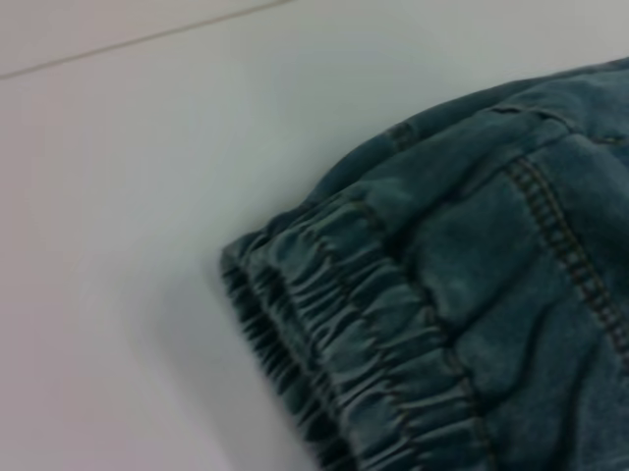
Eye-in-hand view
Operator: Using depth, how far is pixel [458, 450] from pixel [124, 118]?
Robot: About 8.1 inches.
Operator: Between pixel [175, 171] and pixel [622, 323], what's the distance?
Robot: About 7.5 inches.
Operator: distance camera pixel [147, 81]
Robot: About 11.8 inches.
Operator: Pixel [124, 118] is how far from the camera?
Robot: About 11.3 inches.
